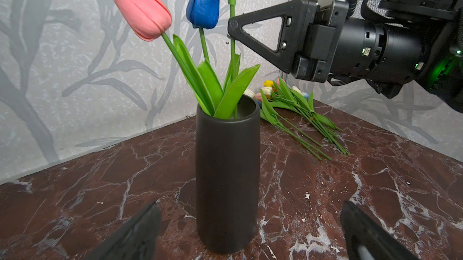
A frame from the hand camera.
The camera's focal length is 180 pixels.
To push the pink tulip at (145, 12) off the nearer of the photo's left and right edges, which side of it do I poke, right or left?
1. right
2. left
Answer: 1
Sweeping upward from the bottom border of the picture, would the leaf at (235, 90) be reached before the blue tulip at (205, 0)?
1. no
2. yes
Answer: 2
If the image is rotated 180 degrees, which side of the leaf does the pink tulip at (145, 12) end up on: left or right?
1. right
2. left
Answer: 1
If the gripper pushed the blue tulip at (205, 0) sideways away from itself, which way would the blue tulip at (205, 0) slide, right or left, from the camera's view?
1. left
2. right
Answer: 1
